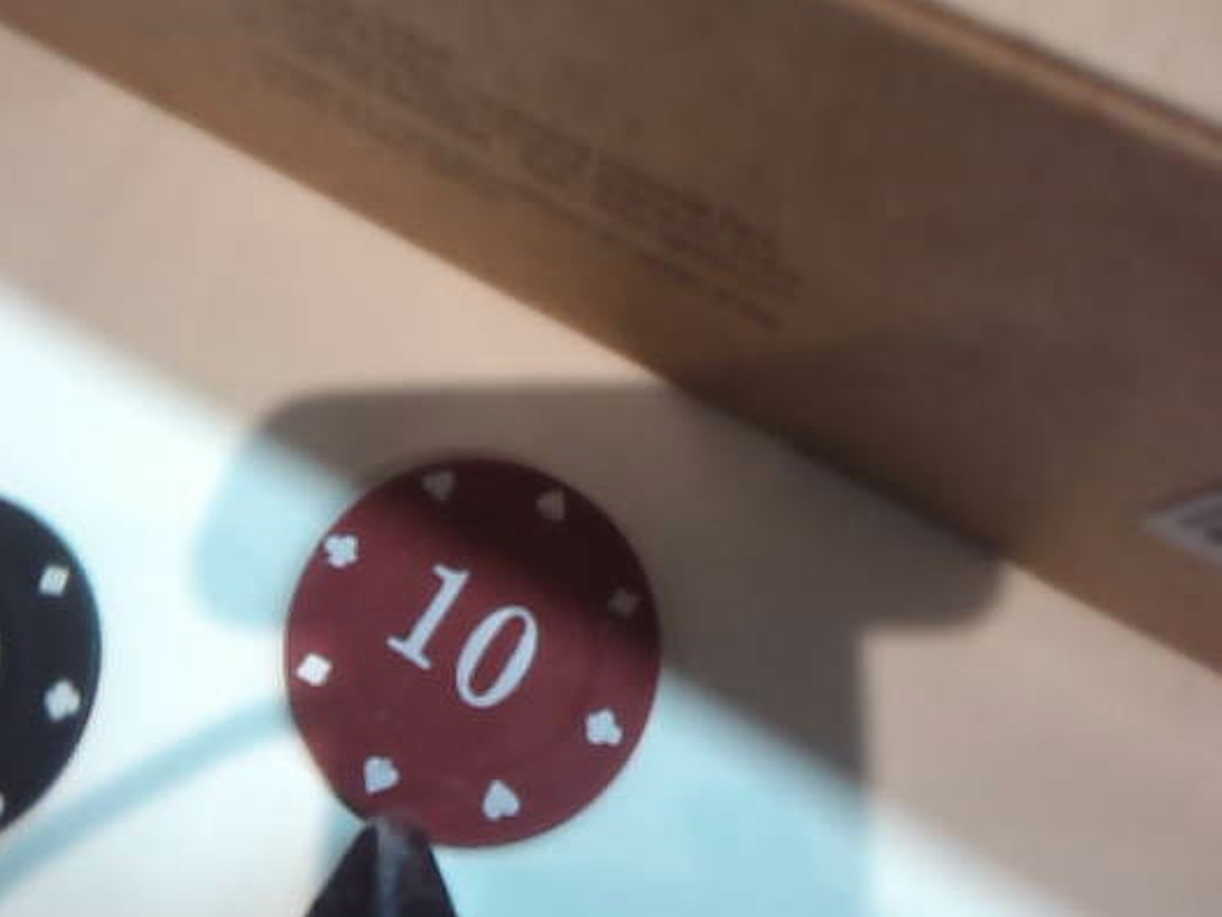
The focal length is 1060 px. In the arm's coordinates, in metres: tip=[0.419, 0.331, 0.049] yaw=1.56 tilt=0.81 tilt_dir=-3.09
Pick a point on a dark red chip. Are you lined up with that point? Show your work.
Dark red chip: pixel (475, 650)
Where the gripper would land, going straight down: (407, 823)
Error right in the picture: about 0.007 m
Error up in the picture: about 0.017 m
Picture right, in the arm's axes = (cos(yaw), sin(yaw)) = (cos(1.56), sin(1.56)) = (0.011, 1.000)
Picture up, in the arm's axes = (-sin(yaw), cos(yaw)) = (-1.000, 0.011)
Move = error right * picture right + error up * picture up = 0.007 * (0.011, 1.000) + 0.017 * (-1.000, 0.011) = (-0.017, 0.007) m
Target = tip + move = (0.419, 0.331) + (-0.017, 0.007) = (0.402, 0.338) m
Length of the move = sqrt((-0.017)^2 + 0.007^2) = 0.018 m
Lined up (within 0.02 m)? 0.018 < 0.02, so yes
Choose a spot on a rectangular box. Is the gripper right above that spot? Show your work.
Rectangular box: pixel (711, 171)
Where the gripper would land, going straight down: (407, 823)
Error right in the picture: about 0.026 m
Error up in the picture: about 0.046 m
Picture right, in the arm's axes = (cos(yaw), sin(yaw)) = (cos(1.56), sin(1.56)) = (0.011, 1.000)
Picture up, in the arm's axes = (-sin(yaw), cos(yaw)) = (-1.000, 0.011)
Move = error right * picture right + error up * picture up = 0.026 * (0.011, 1.000) + 0.046 * (-1.000, 0.011) = (-0.046, 0.027) m
Target = tip + move = (0.419, 0.331) + (-0.046, 0.027) = (0.373, 0.358) m
Length of the move = sqrt((-0.046)^2 + 0.027^2) = 0.053 m
Lined up (within 0.02 m)? 0.053 >= 0.02, so no
